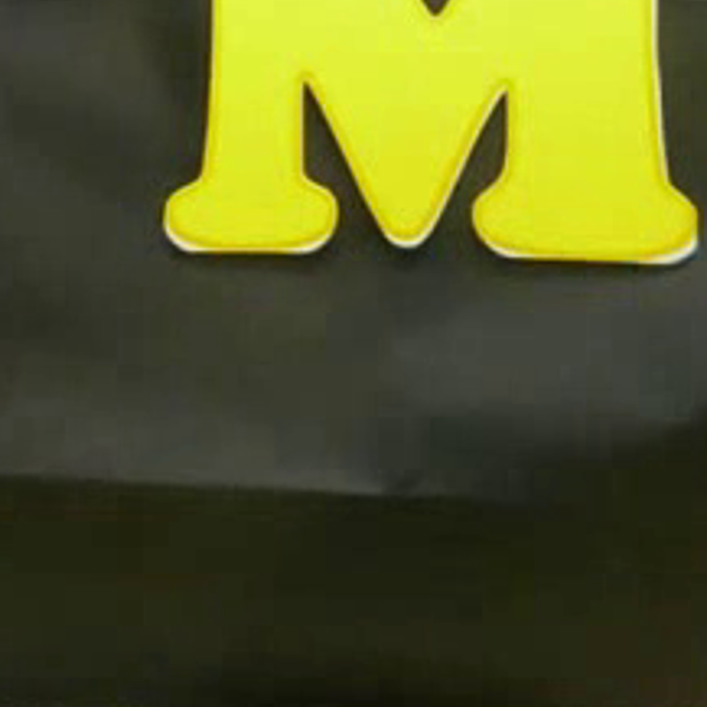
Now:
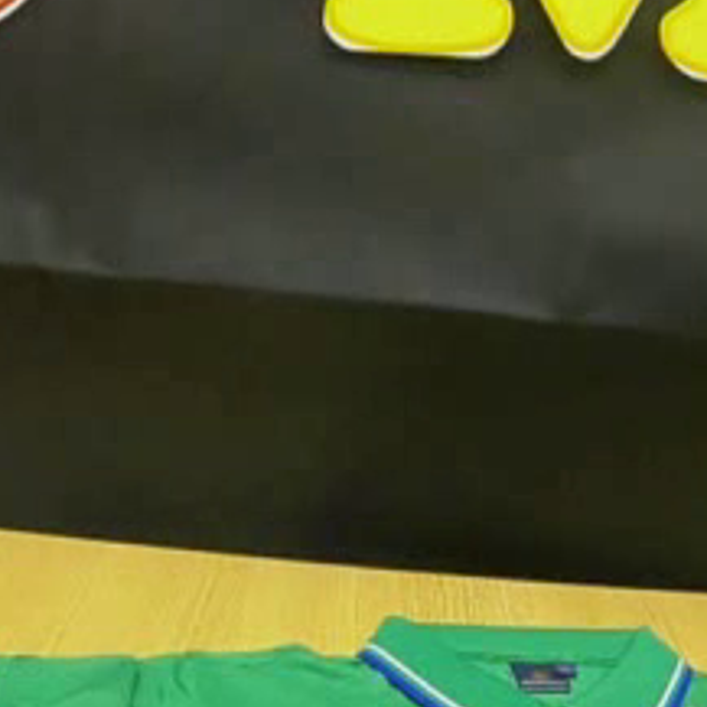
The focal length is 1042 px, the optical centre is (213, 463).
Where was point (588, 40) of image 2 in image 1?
[406, 229]
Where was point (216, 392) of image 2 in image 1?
[82, 574]
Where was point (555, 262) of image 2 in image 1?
[382, 438]
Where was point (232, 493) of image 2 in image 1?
[104, 665]
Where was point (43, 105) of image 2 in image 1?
out of view
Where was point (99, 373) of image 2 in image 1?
out of view
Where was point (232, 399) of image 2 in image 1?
[97, 579]
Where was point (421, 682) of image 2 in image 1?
out of view
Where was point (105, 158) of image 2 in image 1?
out of view
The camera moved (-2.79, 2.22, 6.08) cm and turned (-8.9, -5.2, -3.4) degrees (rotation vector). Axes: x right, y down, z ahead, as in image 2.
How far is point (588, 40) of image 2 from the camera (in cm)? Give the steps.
Same point in image 1: (406, 229)
Lens distortion: too large to triangulate
Depth by eye ≈ 52.9 cm
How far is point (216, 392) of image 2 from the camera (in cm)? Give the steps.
Same point in image 1: (82, 574)
Lens distortion: too large to triangulate
Depth by eye ≈ 63.7 cm
